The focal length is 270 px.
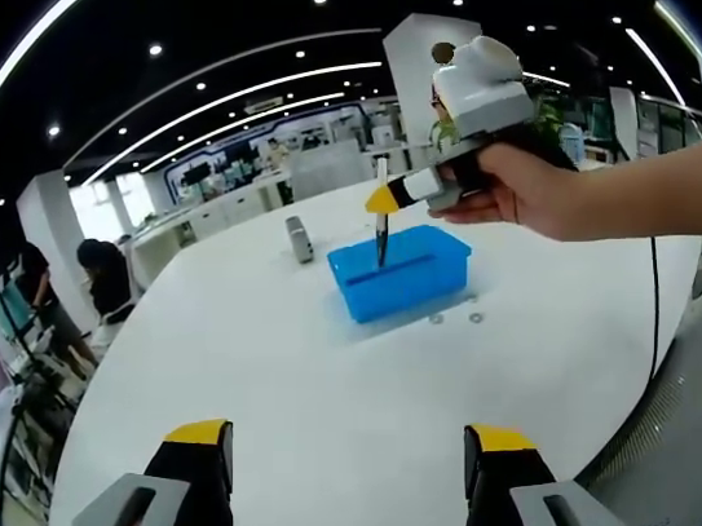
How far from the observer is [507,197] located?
7.84 inches

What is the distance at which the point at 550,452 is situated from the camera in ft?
0.411

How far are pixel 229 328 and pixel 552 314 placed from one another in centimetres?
44.7

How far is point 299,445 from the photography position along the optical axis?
194 millimetres

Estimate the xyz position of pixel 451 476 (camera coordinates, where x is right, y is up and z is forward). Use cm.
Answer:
(7.3, -15.0, 14.1)

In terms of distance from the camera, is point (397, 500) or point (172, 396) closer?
point (397, 500)

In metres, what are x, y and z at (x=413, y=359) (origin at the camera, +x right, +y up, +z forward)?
(0.062, -0.096, 0.255)

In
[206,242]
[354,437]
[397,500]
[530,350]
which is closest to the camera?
[397,500]

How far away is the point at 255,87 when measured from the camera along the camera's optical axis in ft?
11.980

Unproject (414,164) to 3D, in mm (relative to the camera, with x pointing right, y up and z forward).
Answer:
(820, 1301, 3359)

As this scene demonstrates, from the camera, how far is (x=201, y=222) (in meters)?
2.411

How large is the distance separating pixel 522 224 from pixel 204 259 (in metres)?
0.839

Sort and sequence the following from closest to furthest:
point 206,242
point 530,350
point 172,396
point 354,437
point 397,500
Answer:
1. point 397,500
2. point 354,437
3. point 530,350
4. point 172,396
5. point 206,242

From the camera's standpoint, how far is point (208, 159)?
15.323 feet

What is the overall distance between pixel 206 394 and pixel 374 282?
0.245m

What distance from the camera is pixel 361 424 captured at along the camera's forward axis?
20.3 cm

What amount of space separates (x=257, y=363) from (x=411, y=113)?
11.707ft

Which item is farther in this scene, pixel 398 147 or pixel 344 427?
pixel 398 147

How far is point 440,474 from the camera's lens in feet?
0.475

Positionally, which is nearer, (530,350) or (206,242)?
(530,350)

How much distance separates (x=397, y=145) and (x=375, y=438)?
11.149 ft

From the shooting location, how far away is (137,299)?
1435 mm

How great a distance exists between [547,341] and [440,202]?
0.181 metres
